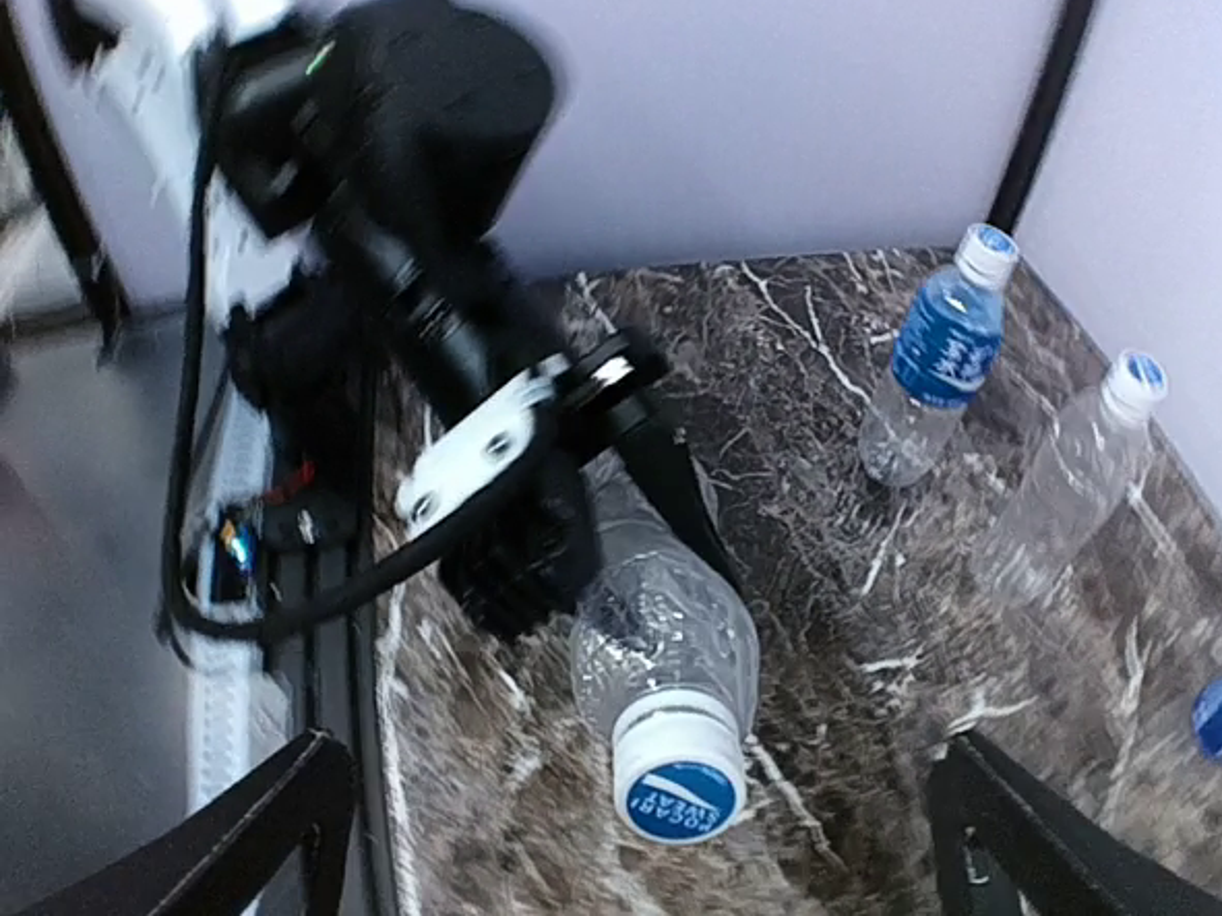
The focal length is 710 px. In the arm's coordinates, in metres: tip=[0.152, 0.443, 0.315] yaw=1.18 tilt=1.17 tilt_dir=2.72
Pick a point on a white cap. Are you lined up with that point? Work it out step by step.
White cap: at (677, 759)
Going straight down, the gripper lands at: (623, 838)
Offset right in the picture ≈ 0.011 m
Offset up in the picture ≈ 0.016 m
Picture right, in the arm's axes = (cos(yaw), sin(yaw)) = (cos(1.18), sin(1.18)) = (0.381, 0.925)
Picture up, in the arm's axes = (-sin(yaw), cos(yaw)) = (-0.925, 0.381)
Move = offset right × picture right + offset up × picture up = 0.011 × (0.381, 0.925) + 0.016 × (-0.925, 0.381) = (-0.011, 0.016) m
New position = tip + move = (0.152, 0.443) + (-0.011, 0.016) = (0.141, 0.459) m
Distance to move = √((-0.011)² + 0.016²) = 0.019 m
Lined up (within 0.02 m)? 0.019 < 0.02, so yes
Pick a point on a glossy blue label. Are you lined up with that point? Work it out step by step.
Glossy blue label: at (677, 803)
Going straight down, the gripper lands at: (623, 838)
Offset right in the picture ≈ 0.011 m
Offset up in the picture ≈ 0.008 m
Picture right, in the arm's axes = (cos(yaw), sin(yaw)) = (cos(1.18), sin(1.18)) = (0.381, 0.925)
Picture up, in the arm's axes = (-sin(yaw), cos(yaw)) = (-0.925, 0.381)
Move = offset right × picture right + offset up × picture up = 0.011 × (0.381, 0.925) + 0.008 × (-0.925, 0.381) = (-0.003, 0.013) m
New position = tip + move = (0.152, 0.443) + (-0.003, 0.013) = (0.149, 0.456) m
Distance to move = √((-0.003)² + 0.013²) = 0.013 m
Lined up (within 0.02 m)? 0.013 < 0.02, so yes
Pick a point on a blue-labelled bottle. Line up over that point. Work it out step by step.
Blue-labelled bottle: at (948, 342)
Going straight down, the gripper lands at: (623, 838)
Offset right in the picture ≈ 0.194 m
Offset up in the picture ≈ 0.279 m
Picture right, in the arm's axes = (cos(yaw), sin(yaw)) = (cos(1.18), sin(1.18)) = (0.381, 0.925)
Picture up, in the arm's axes = (-sin(yaw), cos(yaw)) = (-0.925, 0.381)
Move = offset right × picture right + offset up × picture up = 0.194 × (0.381, 0.925) + 0.279 × (-0.925, 0.381) = (-0.184, 0.286) m
New position = tip + move = (0.152, 0.443) + (-0.184, 0.286) = (-0.032, 0.729) m
Distance to move = √((-0.184)² + 0.286²) = 0.340 m
Already lined up (within 0.02 m)? 0.340 ≥ 0.02, so no
